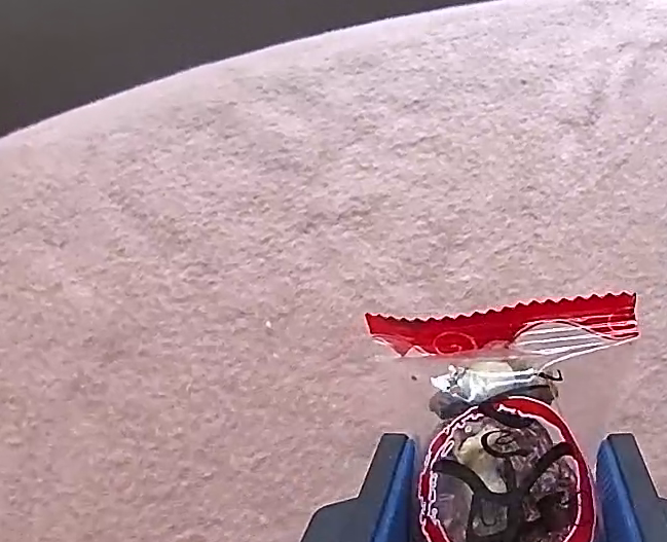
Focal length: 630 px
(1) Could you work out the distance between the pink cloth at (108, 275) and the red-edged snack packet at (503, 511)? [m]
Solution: 0.143
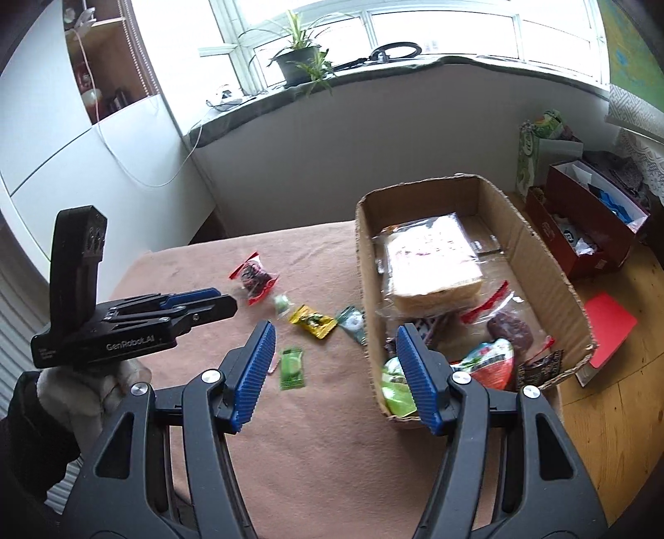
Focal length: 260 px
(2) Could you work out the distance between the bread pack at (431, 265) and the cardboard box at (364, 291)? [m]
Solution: 0.064
